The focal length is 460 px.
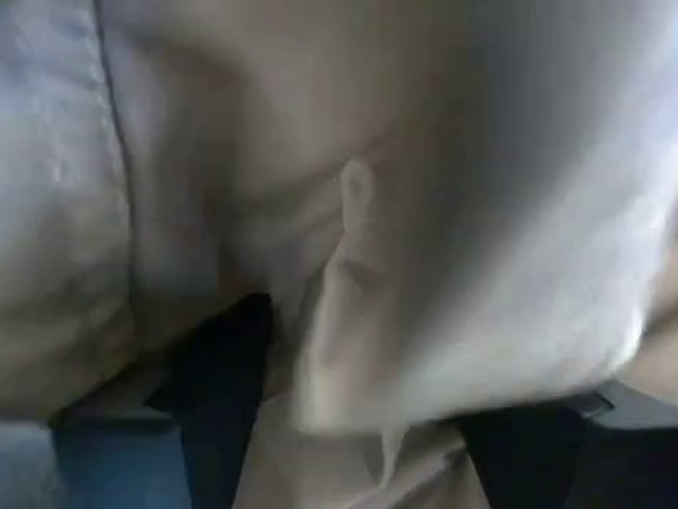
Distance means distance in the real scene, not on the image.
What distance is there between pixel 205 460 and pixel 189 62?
0.074m

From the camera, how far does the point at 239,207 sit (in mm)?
100

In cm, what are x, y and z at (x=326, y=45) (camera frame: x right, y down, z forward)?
(-0.2, -4.1, 9.0)

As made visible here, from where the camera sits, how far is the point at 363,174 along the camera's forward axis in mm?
94

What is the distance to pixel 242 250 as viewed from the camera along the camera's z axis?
0.102 m

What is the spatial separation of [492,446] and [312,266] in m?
0.048

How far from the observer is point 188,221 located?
0.322 feet

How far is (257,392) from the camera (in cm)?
10.0

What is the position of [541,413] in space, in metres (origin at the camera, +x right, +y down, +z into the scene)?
(0.030, 0.024, 0.070)

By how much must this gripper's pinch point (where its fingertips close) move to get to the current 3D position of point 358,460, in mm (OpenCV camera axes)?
(2, 29, -3)

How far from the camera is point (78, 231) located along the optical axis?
8.9cm

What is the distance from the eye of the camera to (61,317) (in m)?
0.090

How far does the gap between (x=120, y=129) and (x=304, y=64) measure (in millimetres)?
39

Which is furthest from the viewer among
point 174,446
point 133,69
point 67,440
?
point 133,69

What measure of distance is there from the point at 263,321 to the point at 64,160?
51 mm

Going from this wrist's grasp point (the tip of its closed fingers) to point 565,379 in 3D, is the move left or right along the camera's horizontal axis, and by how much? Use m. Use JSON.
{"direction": "right", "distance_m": 0.031}

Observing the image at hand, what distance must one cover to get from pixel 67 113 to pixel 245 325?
0.053m

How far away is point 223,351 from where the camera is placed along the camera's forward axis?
0.078 m

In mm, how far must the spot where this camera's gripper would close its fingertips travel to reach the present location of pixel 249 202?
39

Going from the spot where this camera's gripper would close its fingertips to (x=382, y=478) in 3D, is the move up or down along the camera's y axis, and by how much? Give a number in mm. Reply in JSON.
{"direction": "down", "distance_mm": 33}

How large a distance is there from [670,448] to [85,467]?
0.057 meters

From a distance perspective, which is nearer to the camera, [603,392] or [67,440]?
[67,440]

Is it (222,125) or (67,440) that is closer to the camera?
(67,440)

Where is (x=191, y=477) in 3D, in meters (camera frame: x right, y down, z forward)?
(-0.021, 0.031, 0.062)

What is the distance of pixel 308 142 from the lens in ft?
0.314

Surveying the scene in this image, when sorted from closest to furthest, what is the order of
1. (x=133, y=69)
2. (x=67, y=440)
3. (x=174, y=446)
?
(x=67, y=440), (x=174, y=446), (x=133, y=69)

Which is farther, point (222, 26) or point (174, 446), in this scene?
point (222, 26)
